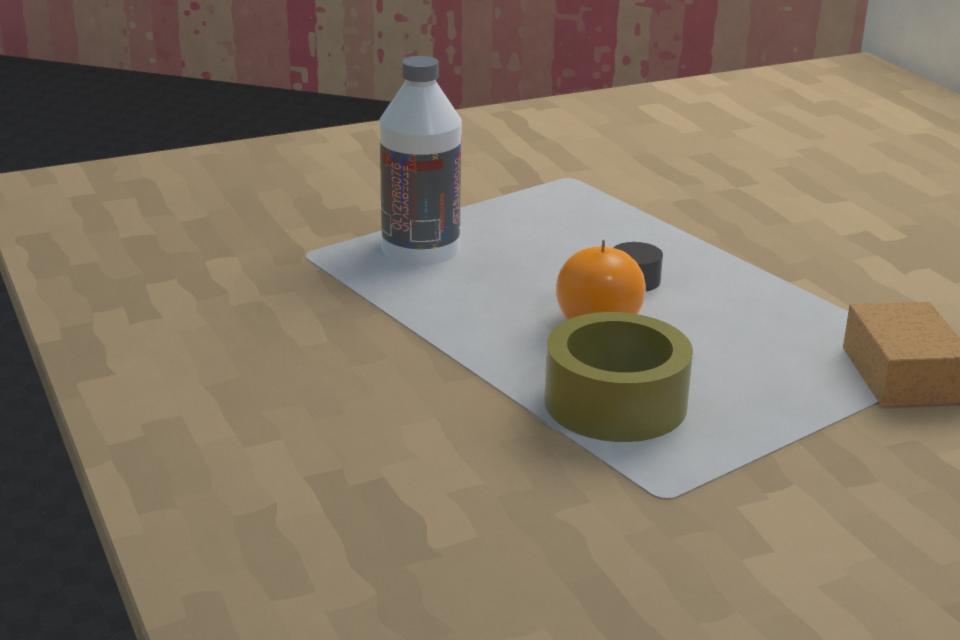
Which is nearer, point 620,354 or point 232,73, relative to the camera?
point 620,354

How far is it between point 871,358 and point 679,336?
0.491 feet

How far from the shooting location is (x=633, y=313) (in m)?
1.077

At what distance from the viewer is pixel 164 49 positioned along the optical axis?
4.499 m

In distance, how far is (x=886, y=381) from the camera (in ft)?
3.433

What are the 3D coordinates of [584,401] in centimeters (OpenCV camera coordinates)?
(7.3, 5.7, 100.3)

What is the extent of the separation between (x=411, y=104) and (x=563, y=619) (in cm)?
51.3

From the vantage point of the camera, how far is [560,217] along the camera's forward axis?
4.420 feet

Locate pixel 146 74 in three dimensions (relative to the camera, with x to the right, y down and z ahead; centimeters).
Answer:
(-104.9, -77.2, 453.5)

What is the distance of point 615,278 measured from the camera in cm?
111.2

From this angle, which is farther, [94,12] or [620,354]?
[94,12]

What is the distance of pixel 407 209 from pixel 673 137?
42.4 centimetres

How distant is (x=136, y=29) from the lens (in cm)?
449.5

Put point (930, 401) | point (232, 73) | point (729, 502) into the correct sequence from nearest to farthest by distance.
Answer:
point (729, 502) < point (930, 401) < point (232, 73)

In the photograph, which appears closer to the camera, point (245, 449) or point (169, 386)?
point (245, 449)

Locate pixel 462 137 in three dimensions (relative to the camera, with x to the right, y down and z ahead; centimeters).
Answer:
(-1.9, -19.4, 153.0)

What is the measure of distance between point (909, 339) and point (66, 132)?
3.404 metres

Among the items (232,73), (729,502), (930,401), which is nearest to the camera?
(729,502)

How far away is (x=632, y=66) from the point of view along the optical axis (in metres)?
4.086

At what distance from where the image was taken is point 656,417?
1.007 meters

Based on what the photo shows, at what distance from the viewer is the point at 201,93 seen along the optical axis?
14.394 ft

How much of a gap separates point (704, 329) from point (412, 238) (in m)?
0.264

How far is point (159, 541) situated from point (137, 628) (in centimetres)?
6.9
